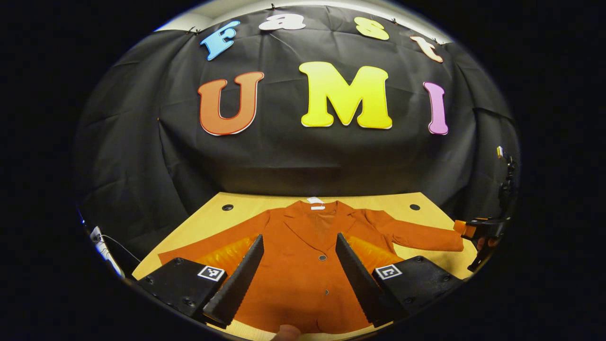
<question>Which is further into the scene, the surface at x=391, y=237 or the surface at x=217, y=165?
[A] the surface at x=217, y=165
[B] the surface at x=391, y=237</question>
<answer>A</answer>
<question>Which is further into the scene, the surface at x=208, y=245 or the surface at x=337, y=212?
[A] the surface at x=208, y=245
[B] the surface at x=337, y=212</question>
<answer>B</answer>
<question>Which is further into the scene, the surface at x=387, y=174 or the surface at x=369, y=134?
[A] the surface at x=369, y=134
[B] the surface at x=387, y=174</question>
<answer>B</answer>
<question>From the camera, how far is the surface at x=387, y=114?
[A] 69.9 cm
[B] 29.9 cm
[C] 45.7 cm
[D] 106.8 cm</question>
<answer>C</answer>
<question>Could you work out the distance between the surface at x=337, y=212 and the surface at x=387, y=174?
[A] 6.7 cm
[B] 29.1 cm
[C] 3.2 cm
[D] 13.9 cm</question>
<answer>B</answer>
